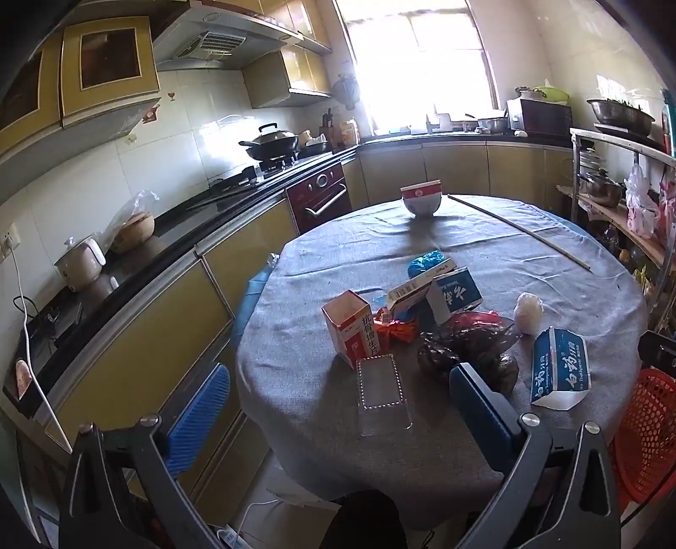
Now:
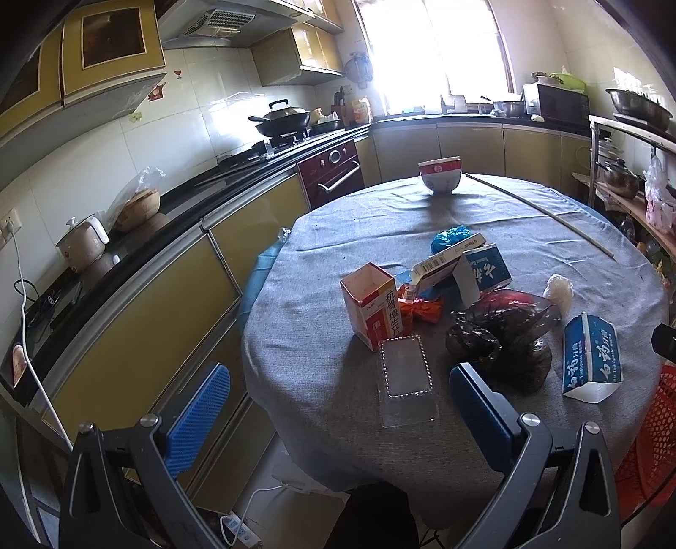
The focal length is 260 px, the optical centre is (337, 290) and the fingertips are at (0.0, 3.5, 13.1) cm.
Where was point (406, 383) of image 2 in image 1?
[380, 397]
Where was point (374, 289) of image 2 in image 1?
[351, 314]
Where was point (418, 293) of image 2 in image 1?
[393, 316]
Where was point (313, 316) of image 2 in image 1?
[300, 338]
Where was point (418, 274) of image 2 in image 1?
[391, 300]
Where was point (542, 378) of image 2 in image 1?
[508, 389]
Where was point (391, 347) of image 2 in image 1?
[367, 365]
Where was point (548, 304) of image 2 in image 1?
[509, 323]
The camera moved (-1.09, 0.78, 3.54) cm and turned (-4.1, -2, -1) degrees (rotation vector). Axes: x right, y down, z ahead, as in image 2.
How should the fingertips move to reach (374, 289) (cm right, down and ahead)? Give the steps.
In image 1: (351, 314)
Lens distortion: small
Without the rotation = (351, 314) rotated by (4.1, 2, 1) degrees = (360, 296)
Parallax in x = 360 - 374 = -14 px
Pixels from centre = 360 - 337 = 23 px
Depth = (focal length × move right - pixels from centre × move ahead) / parallax = (260 × (-1.09) - 23 × 3.54) / (-14) = (-283.4 - 81.42) / (-14) = -364.82 / (-14) = 26.1 cm
Right of the camera = (x - centre x) × depth / focal length = (374 - 337) × 26.1 / 260 = 3.7 cm
Down from the camera = (y - centre y) × depth / focal length = (289 - 290) × 26.1 / 260 = -0.1 cm
From the fingertips = (right, down, depth) - fingertips = (3.7, -0.1, 26.1) - (0.0, 3.5, 13.1) = (3.7, -3.6, 13.0) cm
Would the fingertips close on that exact spot? no
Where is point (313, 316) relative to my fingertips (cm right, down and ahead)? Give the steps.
In image 1: (300, 338)
Lens distortion: small
Without the rotation = (300, 338) rotated by (4.1, 2, 1) degrees = (309, 318)
Parallax in x = 309 - 313 = -4 px, too small to triangulate
Estimated depth ≈ 36.2 cm
Right of the camera = (x - centre x) × depth / focal length = (313 - 337) × 36.2 / 260 = -3.3 cm
Down from the camera = (y - centre y) × depth / focal length = (316 - 290) × 36.2 / 260 = 3.6 cm
From the fingertips = (right, down, depth) - fingertips = (-3.3, 3.6, 36.2) - (0.0, 3.5, 13.1) = (-3.3, 0.1, 23.1) cm
Would the fingertips close on that exact spot? no
